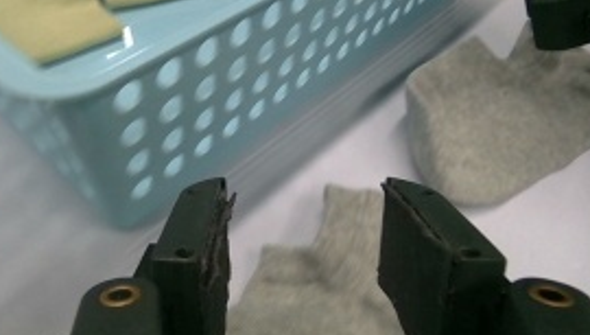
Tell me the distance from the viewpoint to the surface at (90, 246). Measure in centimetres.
Roughly 17 cm.
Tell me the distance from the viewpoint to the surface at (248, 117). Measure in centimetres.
Roughly 20 cm.
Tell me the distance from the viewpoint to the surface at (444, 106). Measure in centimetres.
Roughly 24 cm.
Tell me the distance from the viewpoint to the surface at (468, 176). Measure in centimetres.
Roughly 22 cm.
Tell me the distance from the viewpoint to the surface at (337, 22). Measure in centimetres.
Roughly 21 cm.
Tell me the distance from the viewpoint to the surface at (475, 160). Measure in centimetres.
Roughly 23 cm.
